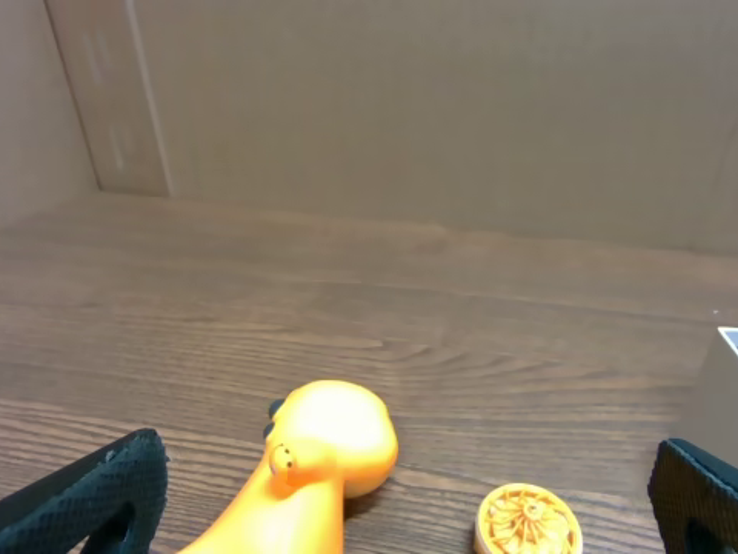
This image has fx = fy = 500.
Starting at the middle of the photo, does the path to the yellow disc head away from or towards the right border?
towards
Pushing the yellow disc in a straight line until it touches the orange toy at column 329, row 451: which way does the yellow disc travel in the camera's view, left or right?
left
